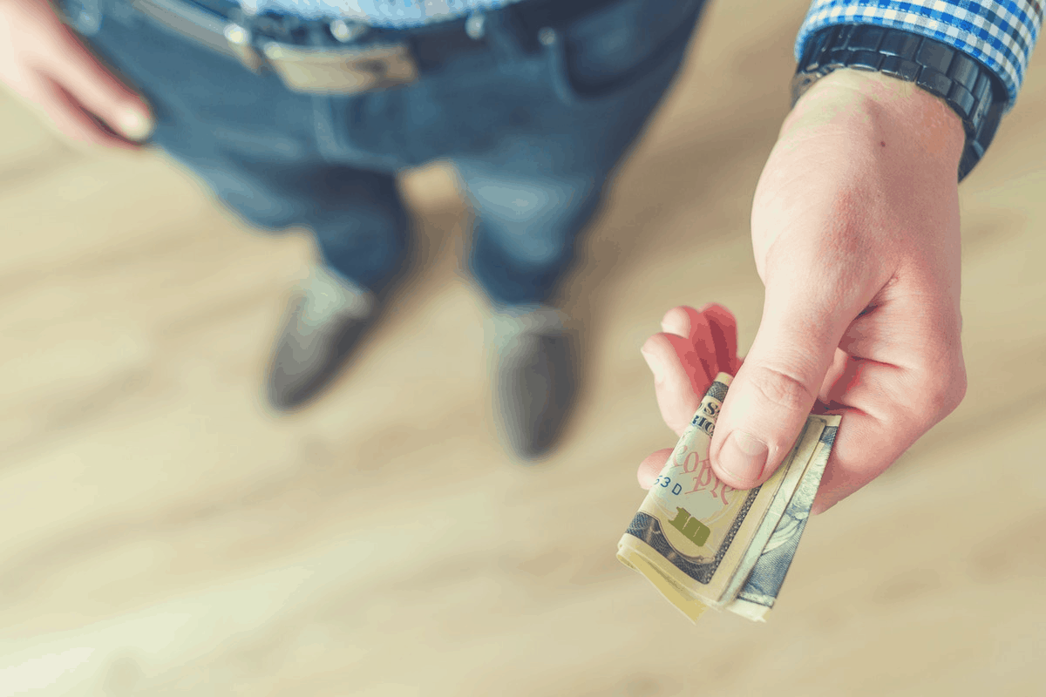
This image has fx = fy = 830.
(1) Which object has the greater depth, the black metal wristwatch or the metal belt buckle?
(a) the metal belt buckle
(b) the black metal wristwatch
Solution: (a) the metal belt buckle
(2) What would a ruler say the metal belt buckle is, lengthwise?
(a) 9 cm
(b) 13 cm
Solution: (a) 9 cm
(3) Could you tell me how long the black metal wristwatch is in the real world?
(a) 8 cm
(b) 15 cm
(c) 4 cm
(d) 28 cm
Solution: (a) 8 cm
